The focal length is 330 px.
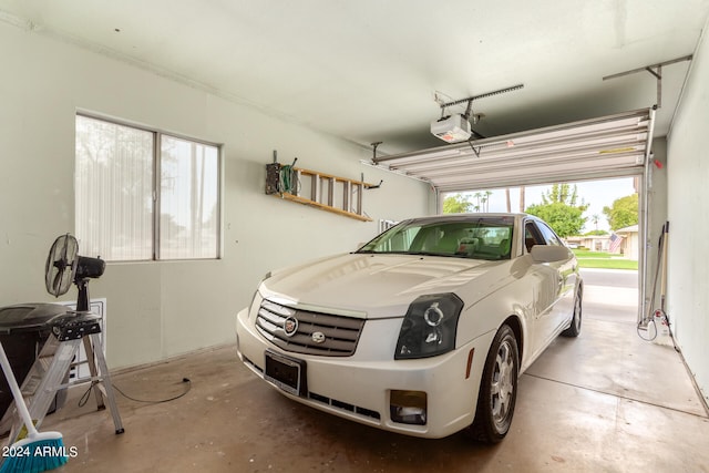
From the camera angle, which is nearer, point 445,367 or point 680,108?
point 445,367

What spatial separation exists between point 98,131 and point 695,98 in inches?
203

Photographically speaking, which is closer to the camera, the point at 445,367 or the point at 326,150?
the point at 445,367

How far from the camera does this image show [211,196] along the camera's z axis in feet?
11.9

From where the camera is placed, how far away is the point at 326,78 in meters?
3.21

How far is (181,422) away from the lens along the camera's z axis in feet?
6.63

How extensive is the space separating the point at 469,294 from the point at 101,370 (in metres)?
2.07

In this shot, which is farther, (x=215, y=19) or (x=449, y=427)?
(x=215, y=19)

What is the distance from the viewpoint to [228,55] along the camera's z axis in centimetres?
283

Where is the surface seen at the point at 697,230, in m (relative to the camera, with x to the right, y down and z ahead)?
(2.82, -0.05, 2.70)

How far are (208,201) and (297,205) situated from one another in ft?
3.82

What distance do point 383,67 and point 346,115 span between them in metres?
1.27

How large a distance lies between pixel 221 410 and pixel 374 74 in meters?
3.05

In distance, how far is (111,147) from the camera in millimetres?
2936

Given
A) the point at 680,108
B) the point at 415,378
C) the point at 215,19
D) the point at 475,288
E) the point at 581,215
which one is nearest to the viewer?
the point at 415,378

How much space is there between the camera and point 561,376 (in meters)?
2.78

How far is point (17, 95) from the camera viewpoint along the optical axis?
237 centimetres

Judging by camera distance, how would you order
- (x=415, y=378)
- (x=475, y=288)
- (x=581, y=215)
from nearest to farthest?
(x=415, y=378) < (x=475, y=288) < (x=581, y=215)

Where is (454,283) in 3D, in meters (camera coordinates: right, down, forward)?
(0.51, 0.24, 1.67)

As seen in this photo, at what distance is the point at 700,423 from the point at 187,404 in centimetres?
329

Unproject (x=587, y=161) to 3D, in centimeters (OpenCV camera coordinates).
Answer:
(341, -110, 480)

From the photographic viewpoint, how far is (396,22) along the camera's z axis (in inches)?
92.4

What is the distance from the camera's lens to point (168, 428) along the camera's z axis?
196 cm
